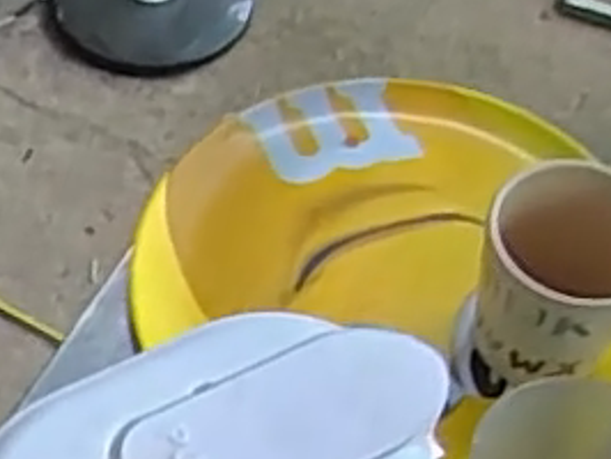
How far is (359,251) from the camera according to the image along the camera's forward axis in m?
0.664

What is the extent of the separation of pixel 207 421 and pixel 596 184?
0.253 m

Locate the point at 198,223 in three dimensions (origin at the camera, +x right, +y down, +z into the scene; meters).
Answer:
(-0.052, -0.003, 0.647)

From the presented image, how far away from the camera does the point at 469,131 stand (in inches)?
27.07

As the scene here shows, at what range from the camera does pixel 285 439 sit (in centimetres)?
38.0

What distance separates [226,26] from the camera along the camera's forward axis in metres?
1.886

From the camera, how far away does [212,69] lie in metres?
1.870

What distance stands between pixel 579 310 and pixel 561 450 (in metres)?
0.092

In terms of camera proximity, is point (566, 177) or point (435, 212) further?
point (435, 212)

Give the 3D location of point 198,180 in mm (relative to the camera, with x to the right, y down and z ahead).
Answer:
(-52, -24, 644)

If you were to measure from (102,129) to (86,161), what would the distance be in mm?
60

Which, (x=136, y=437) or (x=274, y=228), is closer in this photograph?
(x=136, y=437)

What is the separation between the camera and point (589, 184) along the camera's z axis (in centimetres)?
57.3

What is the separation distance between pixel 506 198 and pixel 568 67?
4.314 feet

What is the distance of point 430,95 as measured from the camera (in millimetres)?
711

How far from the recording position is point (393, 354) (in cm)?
40.0

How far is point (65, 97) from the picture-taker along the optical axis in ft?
5.719

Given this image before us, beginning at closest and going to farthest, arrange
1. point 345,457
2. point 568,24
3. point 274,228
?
point 345,457 < point 274,228 < point 568,24

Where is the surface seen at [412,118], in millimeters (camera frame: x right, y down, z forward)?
(55, -57, 693)

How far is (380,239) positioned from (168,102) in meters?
1.132

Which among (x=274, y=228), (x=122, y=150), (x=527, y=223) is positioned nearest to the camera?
(x=527, y=223)

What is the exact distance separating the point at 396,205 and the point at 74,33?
1259 millimetres

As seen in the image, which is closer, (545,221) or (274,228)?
(545,221)
